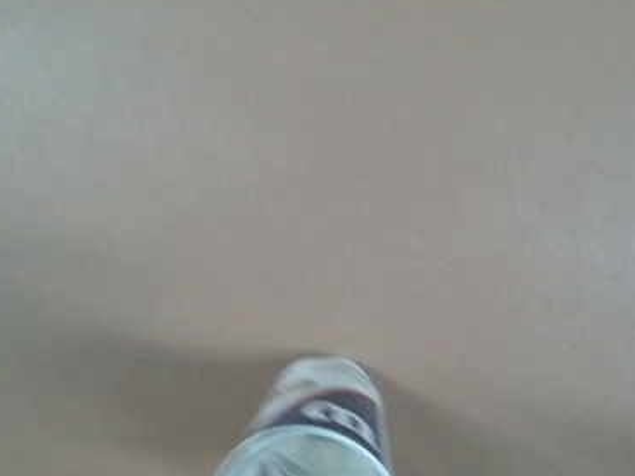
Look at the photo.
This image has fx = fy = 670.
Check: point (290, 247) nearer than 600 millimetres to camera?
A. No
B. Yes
B. Yes

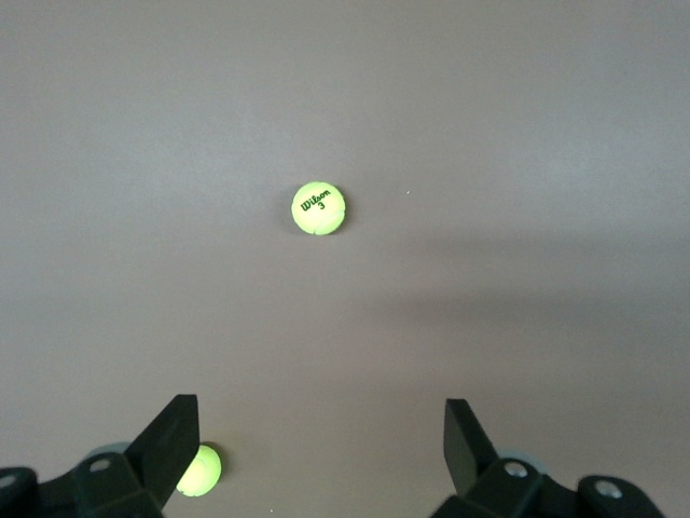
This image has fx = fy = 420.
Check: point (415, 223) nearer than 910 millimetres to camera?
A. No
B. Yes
B. Yes

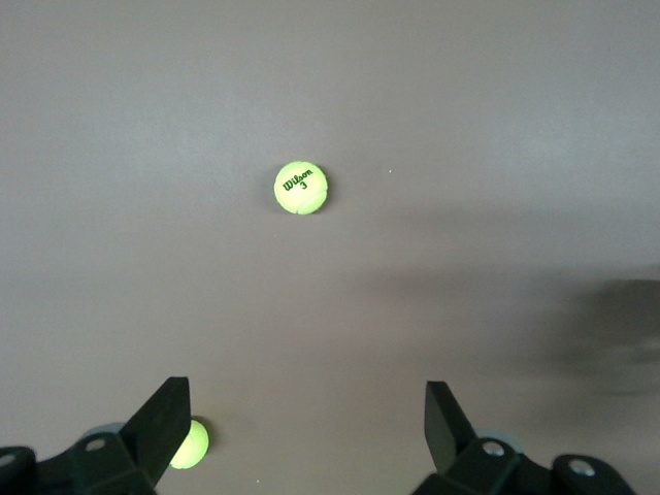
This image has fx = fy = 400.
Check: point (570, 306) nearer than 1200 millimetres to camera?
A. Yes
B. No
A. Yes

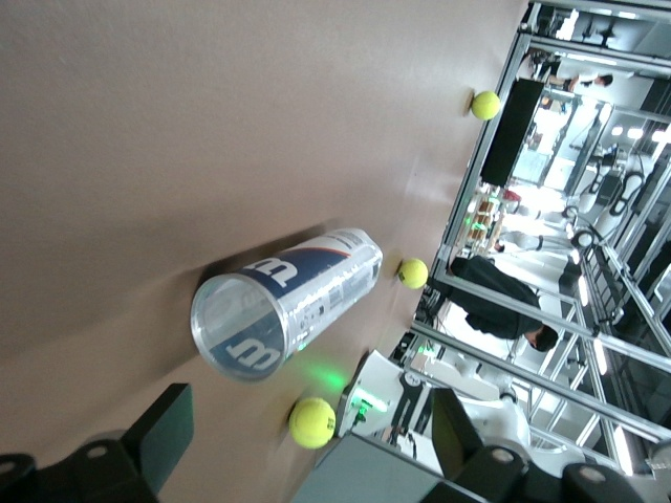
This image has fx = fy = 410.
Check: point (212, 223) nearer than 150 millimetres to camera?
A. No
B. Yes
A. No

